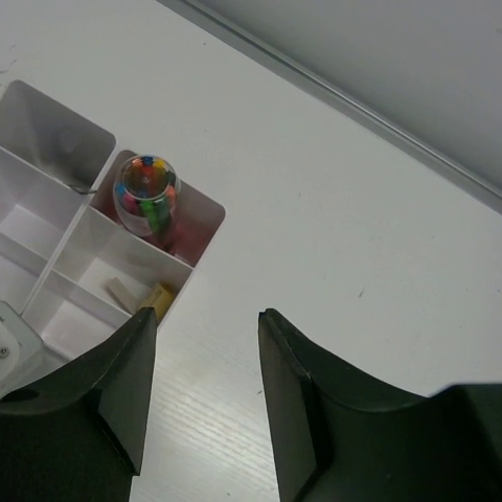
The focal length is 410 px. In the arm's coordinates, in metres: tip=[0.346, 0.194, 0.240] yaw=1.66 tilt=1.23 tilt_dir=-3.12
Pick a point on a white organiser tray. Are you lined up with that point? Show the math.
White organiser tray: at (26, 232)
Spot straight below the gripper: (156, 375)
Offset right in the picture ≈ -0.133 m
Offset up in the picture ≈ 0.132 m
Picture right, in the arm's axes = (cos(yaw), sin(yaw)) = (cos(1.66), sin(1.66)) = (-0.089, 0.996)
Picture up, in the arm's axes = (-sin(yaw), cos(yaw)) = (-0.996, -0.089)
Move = offset right × picture right + offset up × picture up = -0.133 × (-0.089, 0.996) + 0.132 × (-0.996, -0.089) = (-0.120, -0.144) m
Goal = tip + move = (0.346, 0.194) + (-0.120, -0.144) = (0.226, 0.050) m
Length of the move = √((-0.120)² + (-0.144)²) = 0.187 m
Lined up (within 0.02 m)? 0.187 ≥ 0.02, so no
